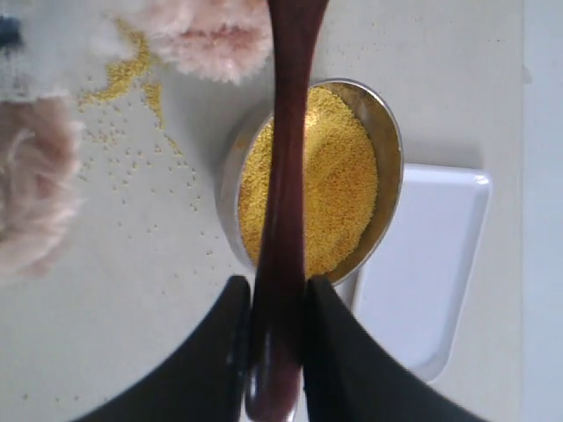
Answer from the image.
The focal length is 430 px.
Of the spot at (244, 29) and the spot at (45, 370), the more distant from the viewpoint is the spot at (45, 370).
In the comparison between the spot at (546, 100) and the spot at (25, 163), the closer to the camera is the spot at (25, 163).
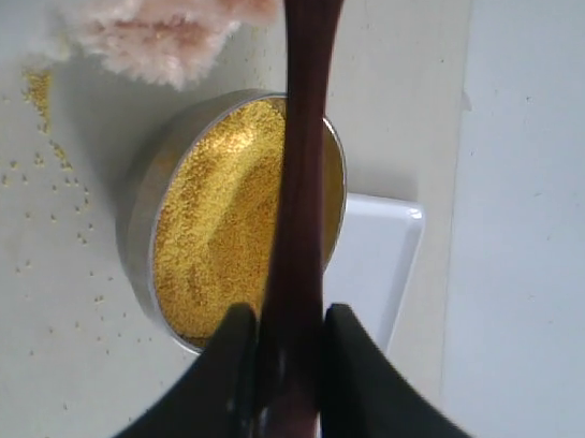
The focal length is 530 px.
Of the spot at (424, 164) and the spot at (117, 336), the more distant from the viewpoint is the spot at (424, 164).
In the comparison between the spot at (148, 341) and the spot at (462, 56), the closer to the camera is the spot at (148, 341).
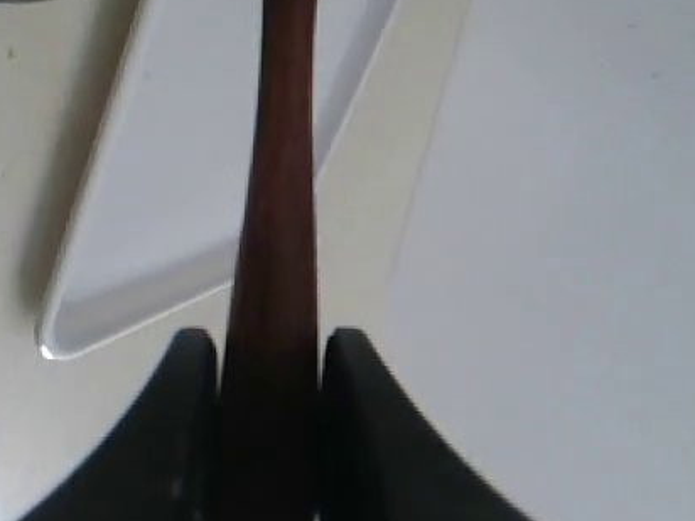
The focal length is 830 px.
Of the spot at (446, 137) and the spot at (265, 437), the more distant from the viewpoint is the spot at (446, 137).
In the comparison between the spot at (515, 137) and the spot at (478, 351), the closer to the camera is the spot at (515, 137).
